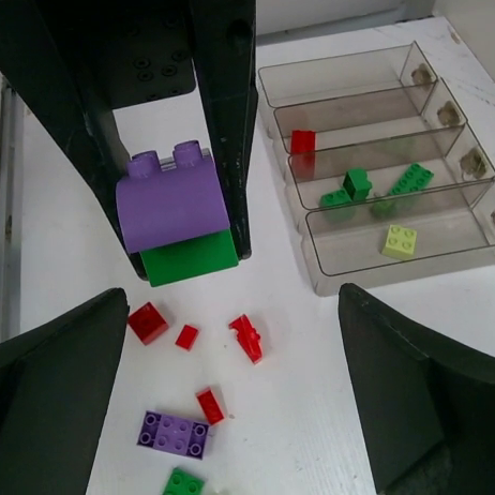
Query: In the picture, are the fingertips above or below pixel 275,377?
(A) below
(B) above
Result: B
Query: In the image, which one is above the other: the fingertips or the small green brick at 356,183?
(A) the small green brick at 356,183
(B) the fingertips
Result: A
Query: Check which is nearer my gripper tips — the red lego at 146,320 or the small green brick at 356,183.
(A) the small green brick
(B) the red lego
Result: B
